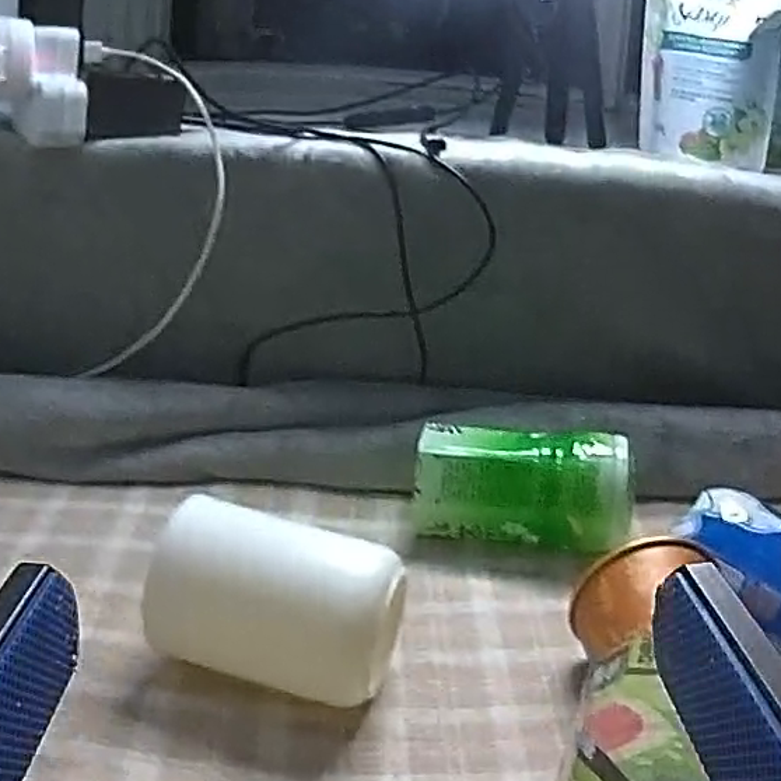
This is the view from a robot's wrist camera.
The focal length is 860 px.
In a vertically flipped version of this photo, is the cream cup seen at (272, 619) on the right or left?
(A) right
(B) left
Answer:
B
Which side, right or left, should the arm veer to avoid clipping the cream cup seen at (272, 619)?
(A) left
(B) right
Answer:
B
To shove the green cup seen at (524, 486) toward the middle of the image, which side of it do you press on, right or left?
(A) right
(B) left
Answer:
A
